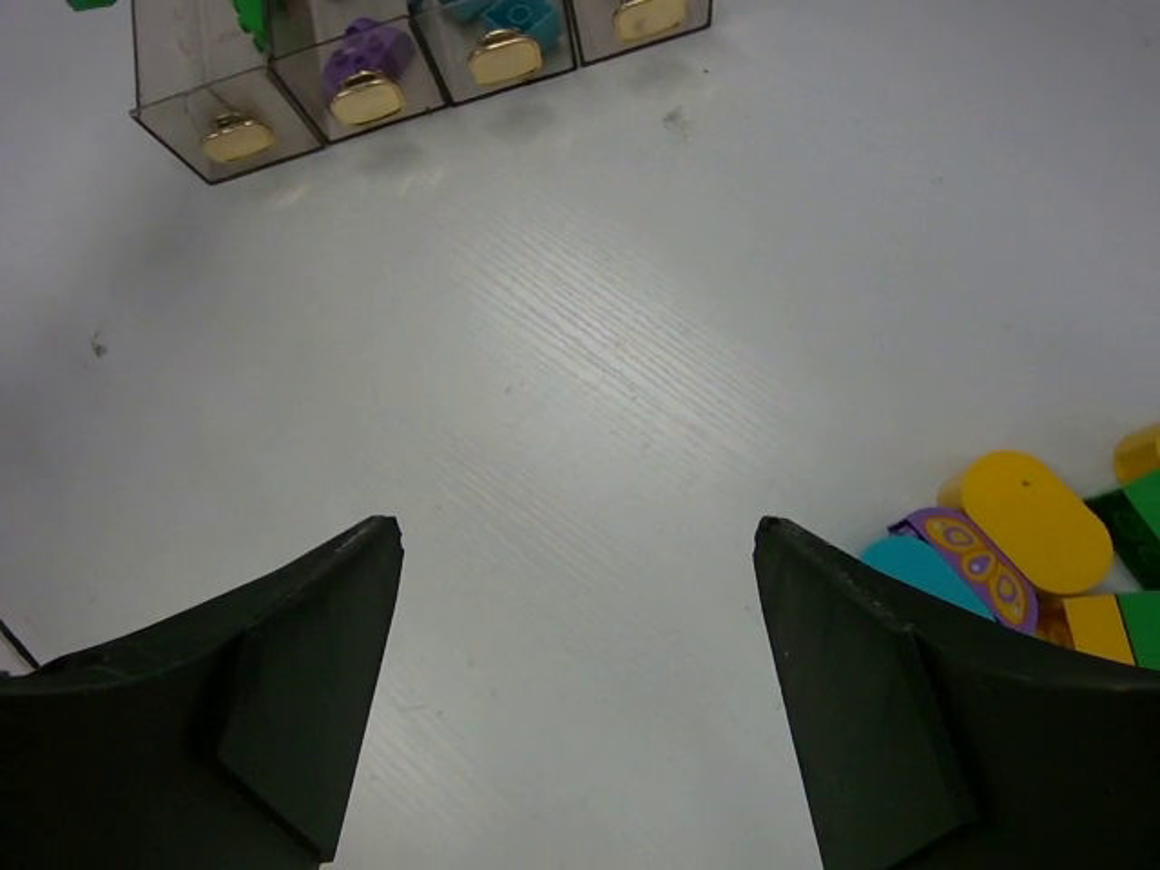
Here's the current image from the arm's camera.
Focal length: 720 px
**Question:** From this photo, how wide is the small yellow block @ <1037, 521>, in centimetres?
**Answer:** 3.8 centimetres or so.

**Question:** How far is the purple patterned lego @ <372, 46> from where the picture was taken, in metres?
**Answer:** It's roughly 0.367 metres from the lens.

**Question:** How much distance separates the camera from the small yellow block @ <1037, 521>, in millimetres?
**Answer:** It's about 281 millimetres away.

